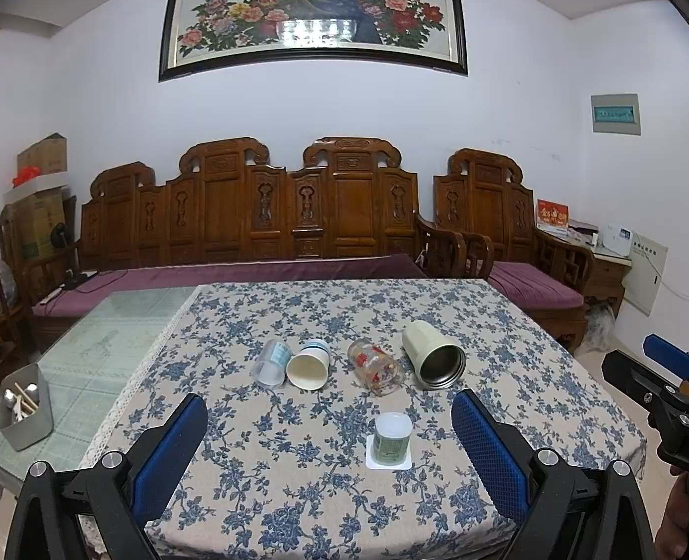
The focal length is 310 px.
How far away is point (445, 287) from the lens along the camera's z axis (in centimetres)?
94.6

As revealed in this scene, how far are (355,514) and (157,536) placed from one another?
0.246 meters

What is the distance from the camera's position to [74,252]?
140.1 centimetres

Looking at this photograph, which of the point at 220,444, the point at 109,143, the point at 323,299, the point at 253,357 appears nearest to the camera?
the point at 220,444

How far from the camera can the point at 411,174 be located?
1588 mm

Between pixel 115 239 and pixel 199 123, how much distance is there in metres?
0.864

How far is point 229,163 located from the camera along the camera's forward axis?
1498mm

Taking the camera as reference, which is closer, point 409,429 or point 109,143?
point 409,429

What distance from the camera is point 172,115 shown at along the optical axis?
1.392m

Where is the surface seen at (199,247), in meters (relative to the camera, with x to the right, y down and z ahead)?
(-0.798, -0.192, 1.546)

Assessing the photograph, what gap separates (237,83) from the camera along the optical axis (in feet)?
4.527

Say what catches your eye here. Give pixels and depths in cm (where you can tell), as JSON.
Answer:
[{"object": "red-patterned glass", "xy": [376, 367]}, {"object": "carved wooden sofa", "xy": [281, 219], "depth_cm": 157.1}, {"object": "cream steel-lined tumbler", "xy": [434, 354]}, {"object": "white square coaster", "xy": [374, 465], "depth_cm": 35.2}, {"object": "white paper cup", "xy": [309, 366], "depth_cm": 48.9}, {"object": "clear plastic cup", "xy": [272, 362]}]

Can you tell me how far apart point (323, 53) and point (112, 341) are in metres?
1.680

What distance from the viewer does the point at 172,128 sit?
141.8 centimetres

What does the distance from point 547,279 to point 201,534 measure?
1711mm

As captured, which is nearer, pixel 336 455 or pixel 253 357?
pixel 336 455

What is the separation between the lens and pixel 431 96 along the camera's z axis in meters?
1.484

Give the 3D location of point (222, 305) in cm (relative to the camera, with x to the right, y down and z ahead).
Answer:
(-33.8, 6.6, 79.8)
